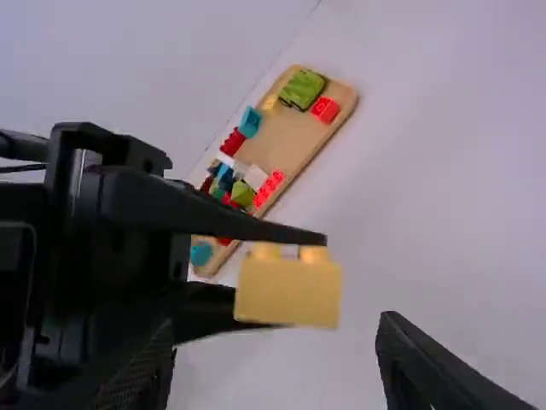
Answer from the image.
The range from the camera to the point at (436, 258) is 0.285 m.
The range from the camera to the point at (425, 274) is 0.286 m.
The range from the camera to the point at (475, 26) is 0.376 m.
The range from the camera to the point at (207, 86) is 0.754 m.
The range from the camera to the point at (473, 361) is 0.232 m.
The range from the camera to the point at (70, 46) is 0.633 m.
